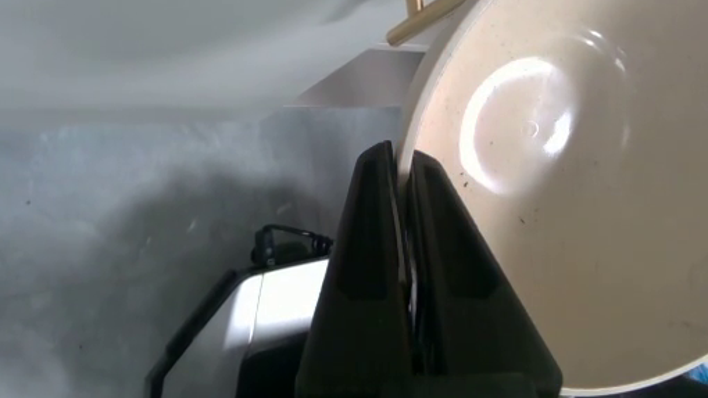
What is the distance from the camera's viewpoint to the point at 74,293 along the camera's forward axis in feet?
2.234

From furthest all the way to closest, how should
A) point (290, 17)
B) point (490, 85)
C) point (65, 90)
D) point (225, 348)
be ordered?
point (225, 348)
point (65, 90)
point (290, 17)
point (490, 85)

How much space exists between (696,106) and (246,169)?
0.688 m

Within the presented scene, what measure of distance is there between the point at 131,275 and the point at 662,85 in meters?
0.736

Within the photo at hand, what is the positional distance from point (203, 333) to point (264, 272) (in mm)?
99

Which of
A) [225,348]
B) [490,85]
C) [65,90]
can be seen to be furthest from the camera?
[225,348]

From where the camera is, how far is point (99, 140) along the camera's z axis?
0.671 metres

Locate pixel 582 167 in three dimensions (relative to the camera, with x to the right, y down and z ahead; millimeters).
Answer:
(91, -13, 176)

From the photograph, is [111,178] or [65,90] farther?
[111,178]

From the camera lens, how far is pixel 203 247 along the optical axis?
2.482 ft

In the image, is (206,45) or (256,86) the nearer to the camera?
(206,45)

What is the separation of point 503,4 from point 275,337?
0.528 meters

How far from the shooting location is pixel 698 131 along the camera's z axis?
0.161 meters

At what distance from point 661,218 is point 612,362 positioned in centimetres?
6.0

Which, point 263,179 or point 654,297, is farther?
point 263,179

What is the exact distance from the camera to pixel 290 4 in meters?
0.256

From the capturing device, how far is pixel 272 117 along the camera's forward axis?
78.4 cm

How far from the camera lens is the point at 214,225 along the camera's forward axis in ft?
2.497

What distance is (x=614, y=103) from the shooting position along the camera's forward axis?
0.551 feet

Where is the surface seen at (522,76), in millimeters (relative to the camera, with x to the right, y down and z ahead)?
(61, -44, 160)

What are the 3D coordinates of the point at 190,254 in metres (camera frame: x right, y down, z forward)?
(-0.266, 0.090, 0.748)

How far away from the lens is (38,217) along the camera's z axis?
64.5 cm

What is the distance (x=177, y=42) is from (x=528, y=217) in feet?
0.791
